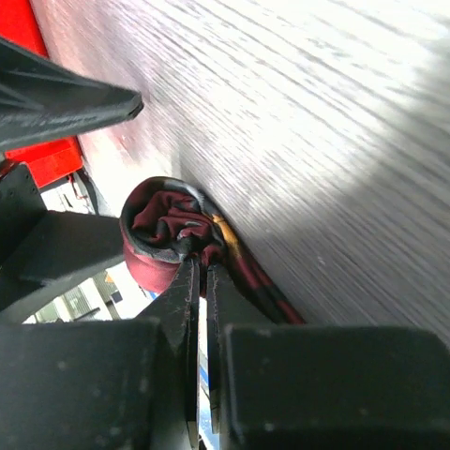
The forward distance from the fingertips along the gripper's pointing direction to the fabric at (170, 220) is 1.3 centimetres.
